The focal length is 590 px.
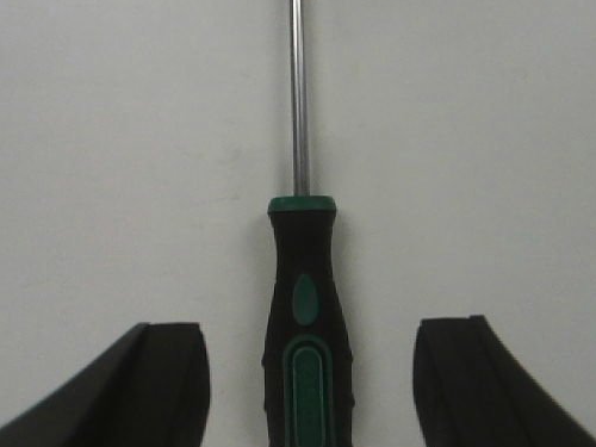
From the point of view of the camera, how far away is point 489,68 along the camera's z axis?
0.230 meters

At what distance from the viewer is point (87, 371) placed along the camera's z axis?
0.093 meters

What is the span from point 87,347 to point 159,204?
2.52 inches

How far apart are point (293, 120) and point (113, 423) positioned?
0.163 m

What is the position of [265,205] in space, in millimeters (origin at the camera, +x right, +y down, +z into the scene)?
(-13, -7, 234)

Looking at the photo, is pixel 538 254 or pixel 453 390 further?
pixel 538 254

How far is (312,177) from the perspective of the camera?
233 millimetres

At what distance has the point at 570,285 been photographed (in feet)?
0.747

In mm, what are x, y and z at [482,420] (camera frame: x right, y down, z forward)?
(26, 27, 82)

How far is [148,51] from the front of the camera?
0.779 feet

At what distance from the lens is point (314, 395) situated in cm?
19.8

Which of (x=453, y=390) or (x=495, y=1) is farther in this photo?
(x=495, y=1)

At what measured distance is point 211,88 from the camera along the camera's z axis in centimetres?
23.5

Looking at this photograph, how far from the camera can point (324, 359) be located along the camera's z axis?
0.654 feet

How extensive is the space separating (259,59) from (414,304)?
11.6 cm

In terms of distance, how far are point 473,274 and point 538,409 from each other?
151 millimetres

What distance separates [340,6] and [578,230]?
0.423 ft

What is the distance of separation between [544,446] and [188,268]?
0.177 metres

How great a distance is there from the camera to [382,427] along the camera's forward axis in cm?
23.1

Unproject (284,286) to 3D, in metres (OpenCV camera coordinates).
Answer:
(-0.005, 0.022, 0.206)
